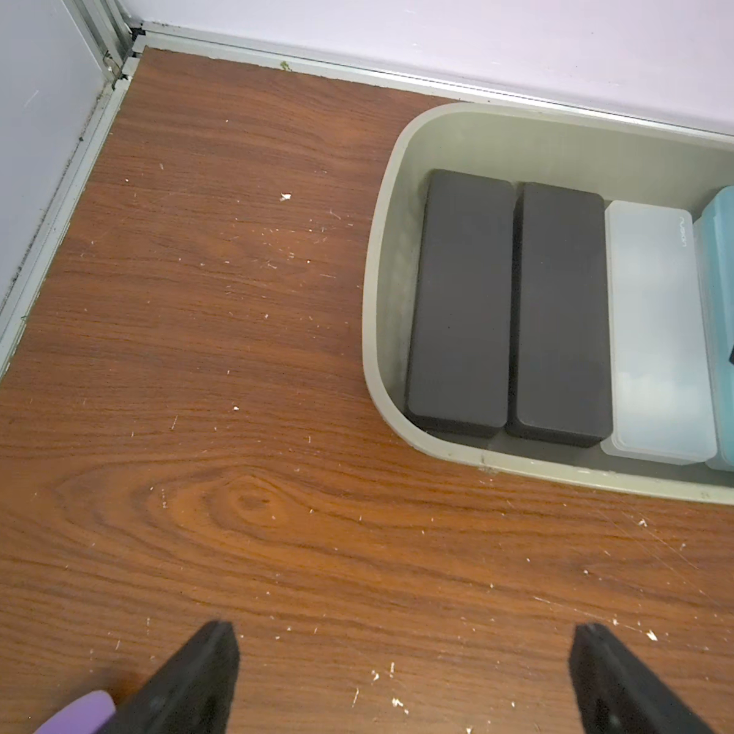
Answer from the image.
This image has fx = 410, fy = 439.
Distance from the fingertips to the inner black case located at (x=559, y=311): 25.6 centimetres.
To face the box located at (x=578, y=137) head-on, the arm should shift in its camera frame up.
Seen from the wrist camera, the outer black case located at (x=457, y=297) is offset from the fingertips by 4.0 centimetres right.
Projected onto the approach axis, the distance from the fingertips to the box comes to 30.6 centimetres.
In the tool frame, the up-or-down offset from the tool line to the outer black case located at (x=457, y=297) is 0.7 centimetres up.
Measured at the fingertips, my distance to the frosted case located at (x=653, y=331) is 28.9 centimetres.
Compared with the jaws, the box is off to the right.
